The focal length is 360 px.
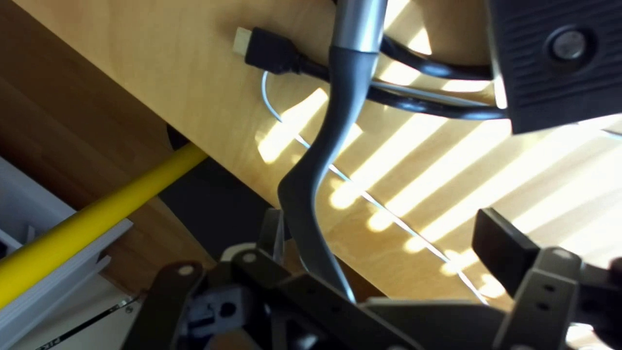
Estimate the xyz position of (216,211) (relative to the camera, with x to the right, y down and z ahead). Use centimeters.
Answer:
(-35.7, 12.3, 131.0)

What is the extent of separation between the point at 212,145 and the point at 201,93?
3.5 centimetres

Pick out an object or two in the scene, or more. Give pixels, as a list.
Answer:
- black cable plug (270, 51)
- thin pale wire (388, 211)

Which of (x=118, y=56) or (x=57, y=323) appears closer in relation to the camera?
(x=118, y=56)

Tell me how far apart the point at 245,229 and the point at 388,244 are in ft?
3.70

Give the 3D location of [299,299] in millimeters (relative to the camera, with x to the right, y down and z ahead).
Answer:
(-4, 30, 88)

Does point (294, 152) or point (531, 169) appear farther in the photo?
point (294, 152)

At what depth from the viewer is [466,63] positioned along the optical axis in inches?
6.94

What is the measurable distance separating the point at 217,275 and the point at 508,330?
3.20 inches

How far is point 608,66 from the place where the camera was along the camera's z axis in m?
0.10

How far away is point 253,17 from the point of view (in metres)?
0.20

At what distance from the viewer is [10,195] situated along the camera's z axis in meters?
1.35

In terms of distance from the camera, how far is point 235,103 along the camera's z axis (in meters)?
0.22

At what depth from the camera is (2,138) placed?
143.3 centimetres

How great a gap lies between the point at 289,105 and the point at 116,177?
137.3 centimetres

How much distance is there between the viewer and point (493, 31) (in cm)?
11.2

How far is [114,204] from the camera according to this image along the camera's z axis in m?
0.72

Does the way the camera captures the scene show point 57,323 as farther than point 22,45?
Yes
